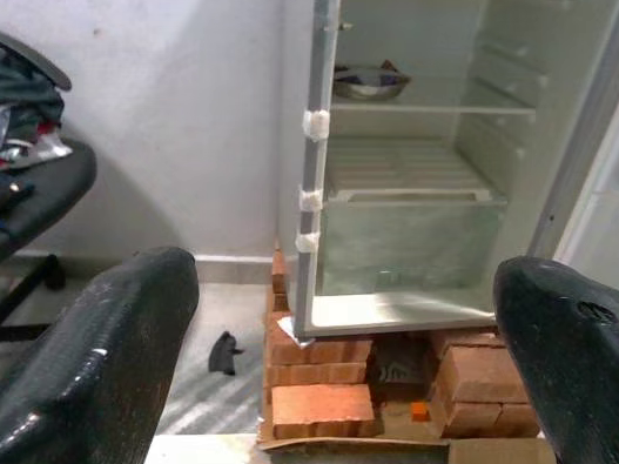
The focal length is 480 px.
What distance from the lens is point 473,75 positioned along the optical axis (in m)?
1.00

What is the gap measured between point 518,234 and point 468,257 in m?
0.13

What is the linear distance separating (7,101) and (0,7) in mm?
267

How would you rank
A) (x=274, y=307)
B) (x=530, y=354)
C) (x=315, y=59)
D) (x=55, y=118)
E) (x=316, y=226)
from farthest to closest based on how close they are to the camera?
(x=274, y=307) → (x=55, y=118) → (x=316, y=226) → (x=315, y=59) → (x=530, y=354)

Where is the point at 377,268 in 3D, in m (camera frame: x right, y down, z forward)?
(0.139, 0.074, 0.963)

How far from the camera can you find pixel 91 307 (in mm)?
70

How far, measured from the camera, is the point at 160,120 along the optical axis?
1103 millimetres

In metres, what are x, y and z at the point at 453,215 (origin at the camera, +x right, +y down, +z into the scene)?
(0.279, -0.032, 0.916)

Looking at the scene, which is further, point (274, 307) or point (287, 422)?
point (274, 307)

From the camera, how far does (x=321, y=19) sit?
619mm

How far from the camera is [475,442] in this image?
895 millimetres

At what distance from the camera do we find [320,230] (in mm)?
883

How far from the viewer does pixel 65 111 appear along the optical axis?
3.549ft

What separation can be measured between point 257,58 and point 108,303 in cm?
104.9

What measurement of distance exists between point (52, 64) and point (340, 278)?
0.71 meters

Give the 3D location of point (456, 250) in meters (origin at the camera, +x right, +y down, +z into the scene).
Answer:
(0.301, 0.039, 0.972)

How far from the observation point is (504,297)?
0.317 feet

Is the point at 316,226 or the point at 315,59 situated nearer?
the point at 315,59

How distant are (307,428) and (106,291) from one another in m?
0.94

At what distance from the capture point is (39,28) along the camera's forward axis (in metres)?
0.99

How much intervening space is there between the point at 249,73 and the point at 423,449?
0.87m

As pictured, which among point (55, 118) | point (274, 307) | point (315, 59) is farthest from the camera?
point (274, 307)
